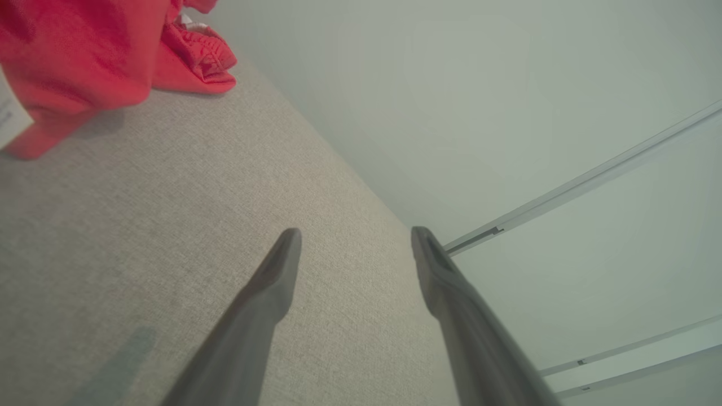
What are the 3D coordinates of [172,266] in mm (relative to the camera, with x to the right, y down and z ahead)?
(-106, 41, 158)

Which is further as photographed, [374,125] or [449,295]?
[374,125]

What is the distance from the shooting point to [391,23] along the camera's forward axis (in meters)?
0.600

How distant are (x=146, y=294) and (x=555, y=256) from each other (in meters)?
1.137

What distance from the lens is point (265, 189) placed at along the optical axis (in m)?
0.248

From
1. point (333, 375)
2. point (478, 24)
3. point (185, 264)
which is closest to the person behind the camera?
point (185, 264)

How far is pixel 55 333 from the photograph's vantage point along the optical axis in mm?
110

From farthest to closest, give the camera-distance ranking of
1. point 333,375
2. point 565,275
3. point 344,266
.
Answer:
point 565,275
point 344,266
point 333,375

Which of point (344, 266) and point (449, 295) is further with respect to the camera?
point (344, 266)

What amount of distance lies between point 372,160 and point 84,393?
2.340 ft

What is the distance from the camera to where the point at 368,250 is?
0.335 metres

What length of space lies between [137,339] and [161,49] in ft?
0.647

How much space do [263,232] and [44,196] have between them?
124 mm

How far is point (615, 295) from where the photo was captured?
3.340 ft

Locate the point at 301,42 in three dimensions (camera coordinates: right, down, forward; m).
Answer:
(-0.130, -0.350, 0.633)

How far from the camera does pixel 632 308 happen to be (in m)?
1.045

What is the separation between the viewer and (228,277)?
0.181 m

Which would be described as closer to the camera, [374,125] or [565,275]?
[374,125]

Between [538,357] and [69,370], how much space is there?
1.614 metres

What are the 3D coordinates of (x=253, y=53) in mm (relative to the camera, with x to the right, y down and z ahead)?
(-246, -334, 649)

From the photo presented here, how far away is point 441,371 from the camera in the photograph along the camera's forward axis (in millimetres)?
327

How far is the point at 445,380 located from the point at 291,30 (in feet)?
2.319

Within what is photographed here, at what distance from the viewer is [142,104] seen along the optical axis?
0.638 ft
